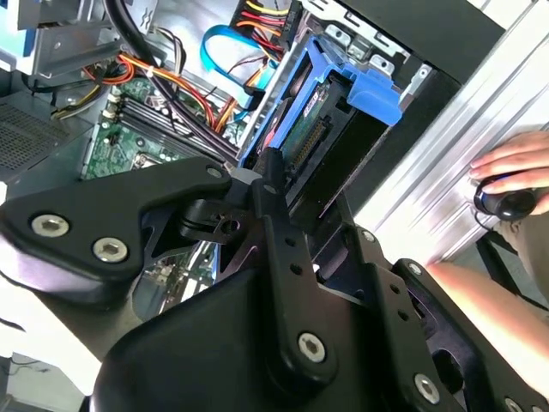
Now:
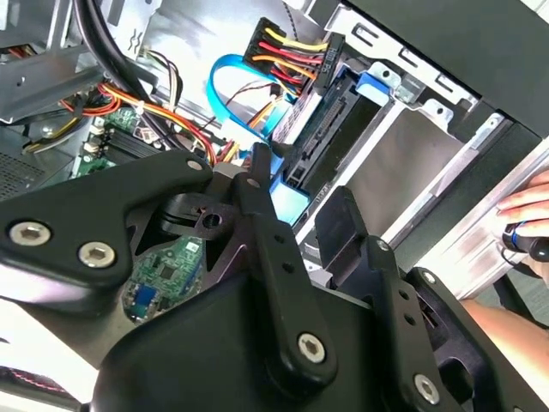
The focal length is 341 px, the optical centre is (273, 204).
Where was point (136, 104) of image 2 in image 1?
[147, 68]
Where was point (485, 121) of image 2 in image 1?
[417, 71]
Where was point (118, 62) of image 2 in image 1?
[133, 34]
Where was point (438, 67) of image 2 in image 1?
[375, 26]
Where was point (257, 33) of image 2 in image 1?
[240, 4]
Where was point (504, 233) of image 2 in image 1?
[475, 196]
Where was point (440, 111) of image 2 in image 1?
[384, 64]
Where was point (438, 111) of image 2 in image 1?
[382, 64]
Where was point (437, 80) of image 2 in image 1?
[376, 37]
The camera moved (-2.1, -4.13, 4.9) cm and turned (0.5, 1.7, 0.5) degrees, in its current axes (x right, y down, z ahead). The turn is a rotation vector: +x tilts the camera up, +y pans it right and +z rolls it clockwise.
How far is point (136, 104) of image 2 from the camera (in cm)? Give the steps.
Same point in image 1: (147, 68)
Lens distortion: small
With the camera's turn undone = (147, 68) rotated by (-0.5, -1.7, -0.5) degrees = (135, 71)
Disparity in y = 71 - 104 = -33 px
Pixels from centre = 71 - 204 = -133 px
Depth = (focal length * move down - pixels from centre * move ahead) / disparity = (341 * (-4.13) - (-133) * 4.9) / (-33) = (-1408.33 - (-651.7)) / (-33) = -756.63 / (-33) = 22.9 cm
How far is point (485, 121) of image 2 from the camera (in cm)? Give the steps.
Same point in image 1: (417, 71)
Lens distortion: small
With the camera's turn undone = (417, 71) rotated by (-0.5, -1.7, -0.5) degrees = (404, 75)
Disparity in x = 404 - 485 = -81 px
Pixels from centre = 404 - 273 = 131 px
Depth = (focal length * move right - pixels from centre * move ahead) / disparity = (341 * (-2.1) - 131 * 4.9) / (-81) = (-716.1 - 641.9) / (-81) = -1358 / (-81) = 16.8 cm
